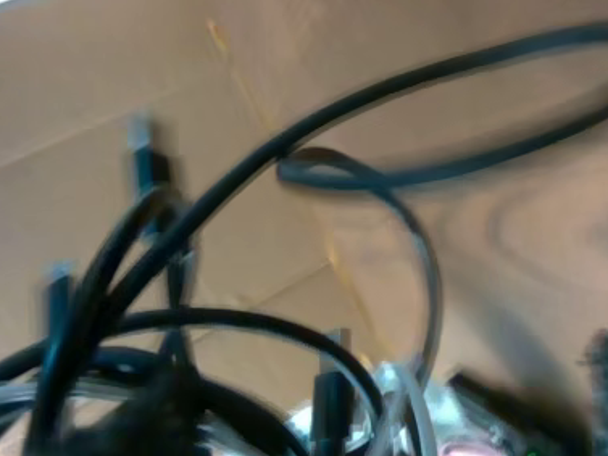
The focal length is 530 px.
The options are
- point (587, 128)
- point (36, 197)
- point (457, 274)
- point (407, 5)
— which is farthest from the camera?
point (36, 197)

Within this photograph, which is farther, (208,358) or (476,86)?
(208,358)

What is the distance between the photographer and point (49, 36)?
2.847 feet

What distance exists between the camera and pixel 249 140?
0.92 m

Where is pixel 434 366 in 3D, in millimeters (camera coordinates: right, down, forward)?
(167, 176, 653)

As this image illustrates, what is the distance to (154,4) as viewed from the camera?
2.931 feet

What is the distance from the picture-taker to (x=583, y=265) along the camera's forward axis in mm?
260

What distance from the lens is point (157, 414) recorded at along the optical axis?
0.08 meters

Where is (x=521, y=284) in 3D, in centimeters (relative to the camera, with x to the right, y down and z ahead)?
(14.6, 3.8, 33.4)

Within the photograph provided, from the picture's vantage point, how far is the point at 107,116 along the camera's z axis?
0.88 metres

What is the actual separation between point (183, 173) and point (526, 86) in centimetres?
73.5

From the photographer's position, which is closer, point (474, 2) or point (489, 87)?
point (474, 2)

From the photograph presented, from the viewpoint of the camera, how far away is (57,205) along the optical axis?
87.1 cm

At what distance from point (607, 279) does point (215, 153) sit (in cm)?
74.4

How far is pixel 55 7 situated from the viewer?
0.87m

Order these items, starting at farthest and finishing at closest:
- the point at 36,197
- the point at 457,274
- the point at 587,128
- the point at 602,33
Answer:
1. the point at 36,197
2. the point at 457,274
3. the point at 587,128
4. the point at 602,33

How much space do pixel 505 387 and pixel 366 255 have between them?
286 millimetres

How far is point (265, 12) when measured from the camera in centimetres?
58.3

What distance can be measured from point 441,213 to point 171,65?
2.125 ft

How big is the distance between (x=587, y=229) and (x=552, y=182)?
2.9 centimetres

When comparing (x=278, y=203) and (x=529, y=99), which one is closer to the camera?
(x=529, y=99)

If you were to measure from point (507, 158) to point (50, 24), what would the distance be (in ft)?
2.74

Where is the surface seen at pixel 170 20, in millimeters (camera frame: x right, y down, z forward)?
(-218, -347, 898)
